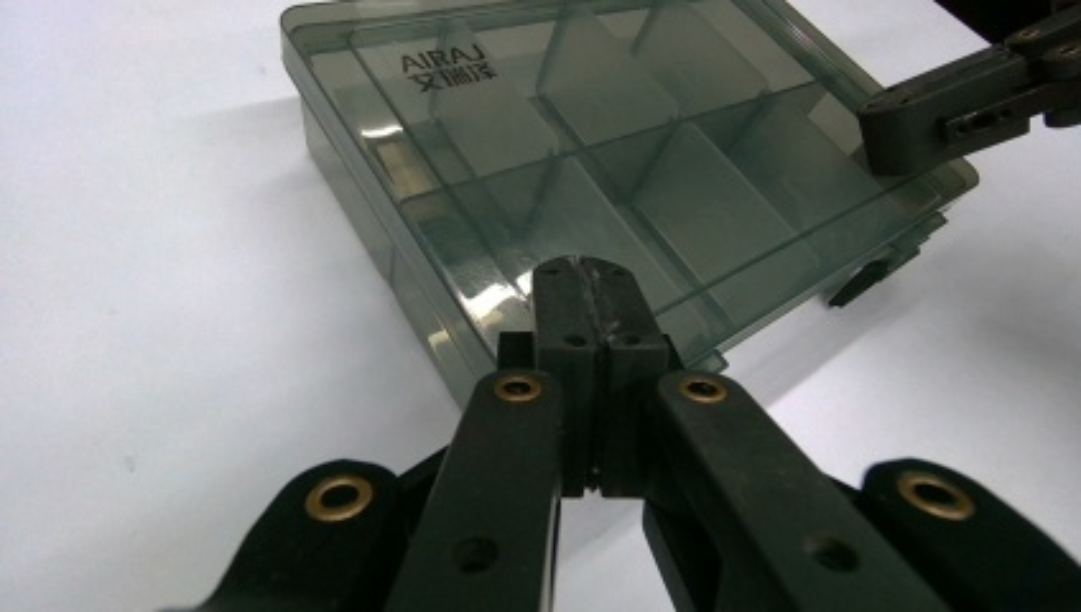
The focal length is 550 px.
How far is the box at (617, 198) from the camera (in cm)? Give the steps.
Real span ≈ 20.0 cm
Opposite edges: (340, 198), (954, 198)
Span in pixels = 954 - 340 = 614 px
Distance = focal length * real span / span in pixels = 550 * 20.0 / 614 = 17.9 cm
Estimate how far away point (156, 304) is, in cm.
14.2
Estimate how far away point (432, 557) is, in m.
0.05
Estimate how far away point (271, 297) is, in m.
0.15
